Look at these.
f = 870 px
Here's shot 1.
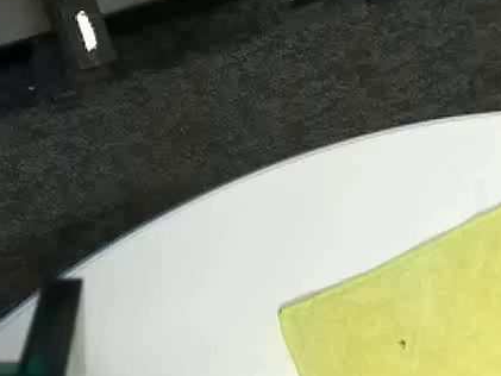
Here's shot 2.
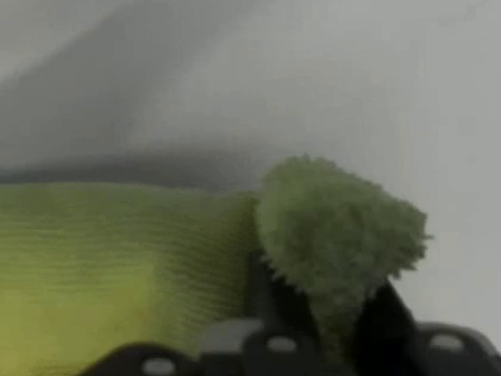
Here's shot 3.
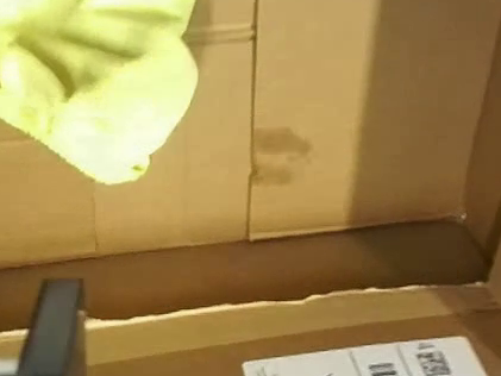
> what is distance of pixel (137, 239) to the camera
Approximately 66.0 cm.
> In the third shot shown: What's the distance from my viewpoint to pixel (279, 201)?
67.5 cm from the camera.
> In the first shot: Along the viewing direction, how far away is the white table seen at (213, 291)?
58.4 cm or so.
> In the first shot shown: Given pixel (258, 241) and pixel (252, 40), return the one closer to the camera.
That's pixel (258, 241).
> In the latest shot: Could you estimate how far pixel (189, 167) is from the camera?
Close to 63.0 cm.
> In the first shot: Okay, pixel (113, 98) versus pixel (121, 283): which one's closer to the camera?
It's pixel (121, 283).
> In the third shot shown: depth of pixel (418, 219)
Somewhere near 72.5 cm.
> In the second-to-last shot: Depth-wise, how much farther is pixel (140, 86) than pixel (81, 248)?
Around 5.1 cm, I think.
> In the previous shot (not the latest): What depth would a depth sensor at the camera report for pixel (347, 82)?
26.5 cm, roughly.
